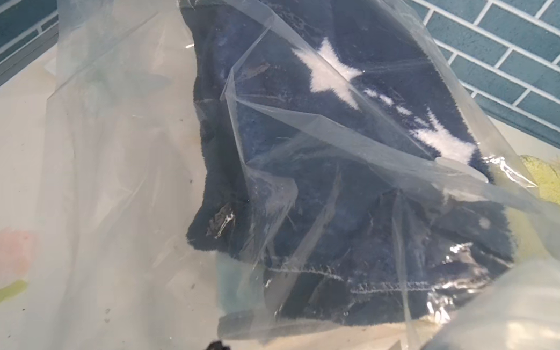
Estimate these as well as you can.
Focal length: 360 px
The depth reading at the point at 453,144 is 28.8cm.
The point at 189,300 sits 30.0cm from the camera.
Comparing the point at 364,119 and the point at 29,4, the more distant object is the point at 29,4.
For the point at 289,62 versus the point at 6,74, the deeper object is the point at 6,74.
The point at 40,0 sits 44.9cm from the camera.
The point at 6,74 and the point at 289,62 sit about 33.8cm from each other.
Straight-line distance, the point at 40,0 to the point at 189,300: 38.1cm.
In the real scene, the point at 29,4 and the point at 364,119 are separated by 40.5cm, point to point.
